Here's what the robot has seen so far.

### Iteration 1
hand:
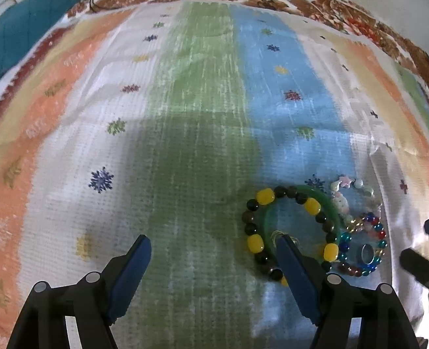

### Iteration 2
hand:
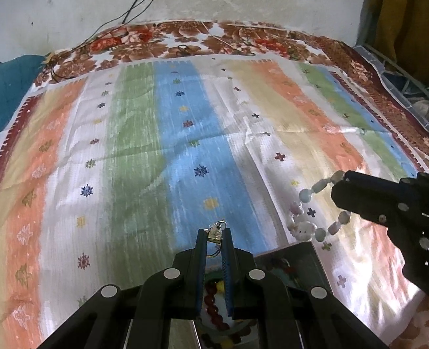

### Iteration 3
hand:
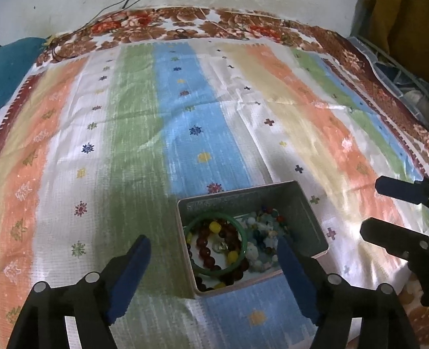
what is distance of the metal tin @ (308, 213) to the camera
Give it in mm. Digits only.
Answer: 201
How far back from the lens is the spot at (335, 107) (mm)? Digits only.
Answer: 463
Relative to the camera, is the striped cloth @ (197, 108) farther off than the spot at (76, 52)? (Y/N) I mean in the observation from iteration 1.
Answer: N
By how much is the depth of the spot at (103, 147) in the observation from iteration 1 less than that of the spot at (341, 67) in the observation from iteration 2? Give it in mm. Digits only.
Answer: 582
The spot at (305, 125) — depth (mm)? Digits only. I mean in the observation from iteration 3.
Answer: 380
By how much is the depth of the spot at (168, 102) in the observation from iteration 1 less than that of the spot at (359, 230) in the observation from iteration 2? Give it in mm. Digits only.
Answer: 70
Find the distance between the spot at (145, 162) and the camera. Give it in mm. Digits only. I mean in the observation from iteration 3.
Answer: 285
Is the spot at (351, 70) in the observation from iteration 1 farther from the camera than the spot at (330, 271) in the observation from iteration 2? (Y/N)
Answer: Y
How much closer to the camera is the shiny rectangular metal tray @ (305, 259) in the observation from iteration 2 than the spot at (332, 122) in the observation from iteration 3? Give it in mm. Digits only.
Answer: 232
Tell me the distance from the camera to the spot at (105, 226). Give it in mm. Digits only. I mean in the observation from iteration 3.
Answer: 213
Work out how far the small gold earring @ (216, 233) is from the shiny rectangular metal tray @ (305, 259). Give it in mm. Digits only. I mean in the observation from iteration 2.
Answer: 123
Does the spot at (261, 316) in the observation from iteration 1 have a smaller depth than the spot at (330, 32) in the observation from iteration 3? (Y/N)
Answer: Y
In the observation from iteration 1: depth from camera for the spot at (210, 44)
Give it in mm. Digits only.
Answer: 248
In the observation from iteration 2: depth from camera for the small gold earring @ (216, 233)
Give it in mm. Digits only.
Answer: 121
